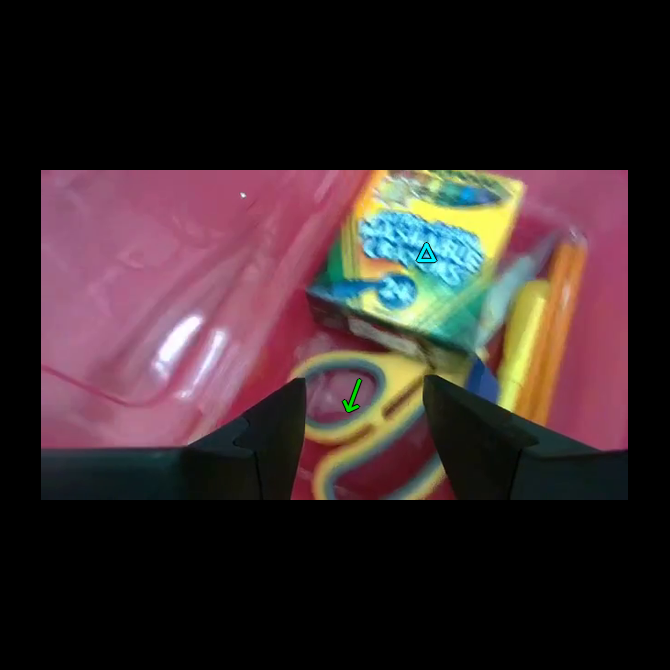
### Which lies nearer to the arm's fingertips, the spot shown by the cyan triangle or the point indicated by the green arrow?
point indicated by the green arrow

